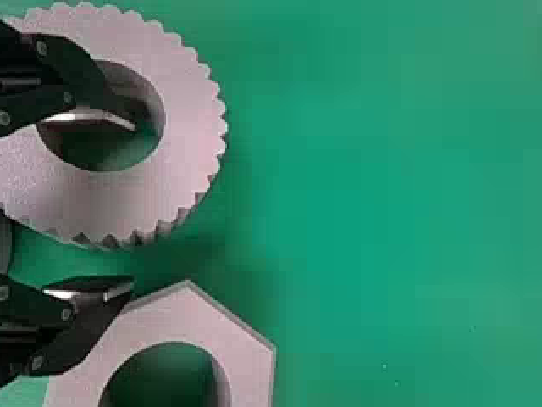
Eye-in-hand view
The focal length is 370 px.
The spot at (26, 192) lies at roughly 13.7 cm from the camera.
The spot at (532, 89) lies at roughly 32.9 cm from the camera.
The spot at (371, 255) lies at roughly 24.3 cm from the camera.
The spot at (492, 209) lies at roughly 28.5 cm from the camera.
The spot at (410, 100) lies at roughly 28.1 cm from the camera.
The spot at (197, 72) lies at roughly 15.8 cm from the camera.
